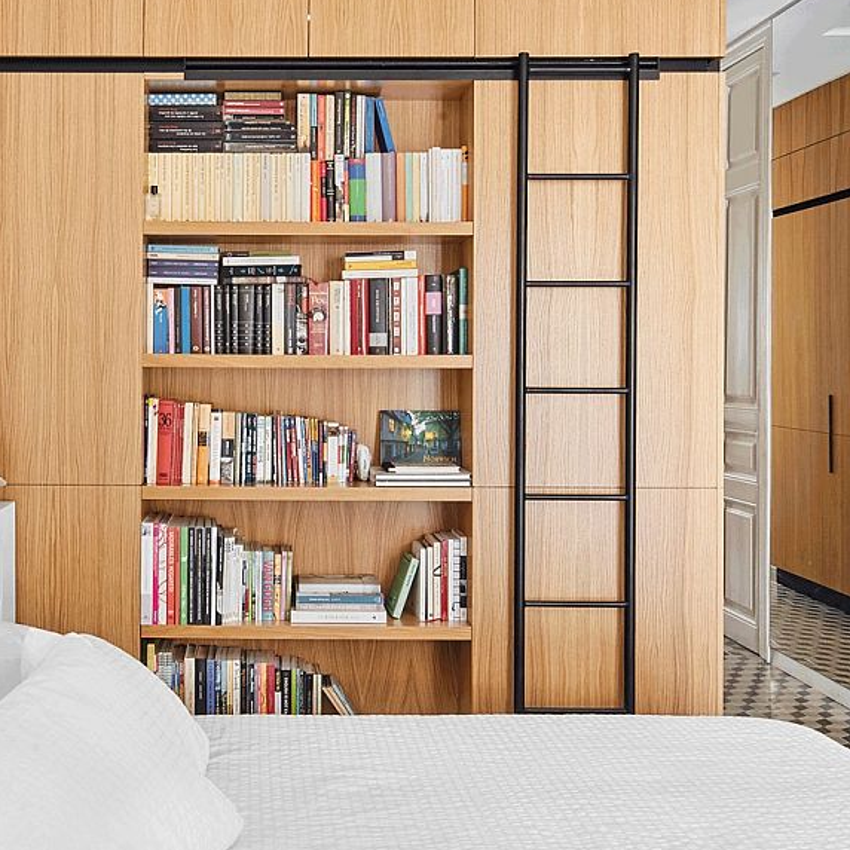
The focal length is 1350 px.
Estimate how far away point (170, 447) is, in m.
3.65
